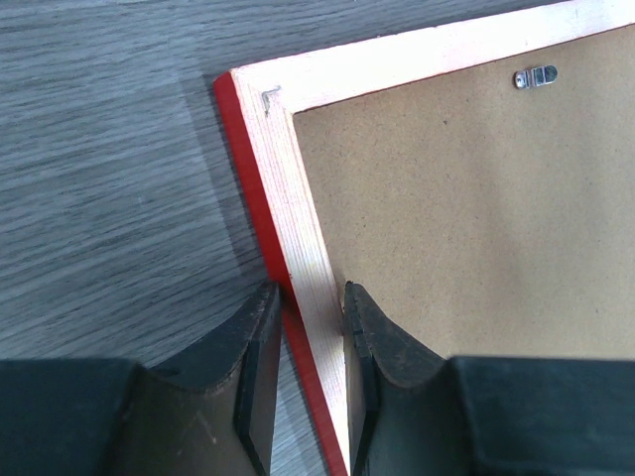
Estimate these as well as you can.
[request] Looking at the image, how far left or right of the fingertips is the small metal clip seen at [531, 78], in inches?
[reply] right: 3.8
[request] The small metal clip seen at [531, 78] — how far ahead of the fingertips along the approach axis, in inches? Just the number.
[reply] 3.6
